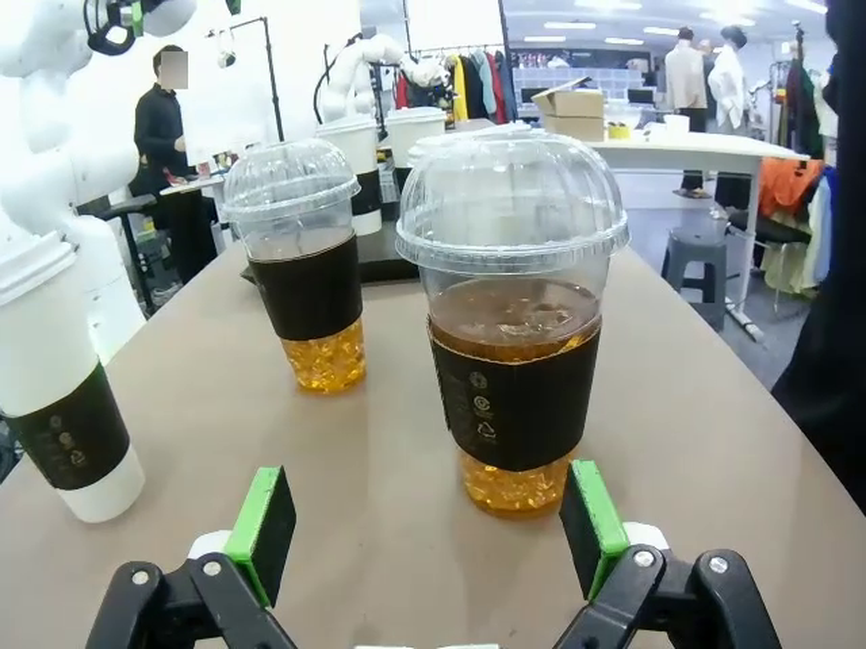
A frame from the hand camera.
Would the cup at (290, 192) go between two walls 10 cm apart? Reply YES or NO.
YES
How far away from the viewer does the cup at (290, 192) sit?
roughly 27.4 cm
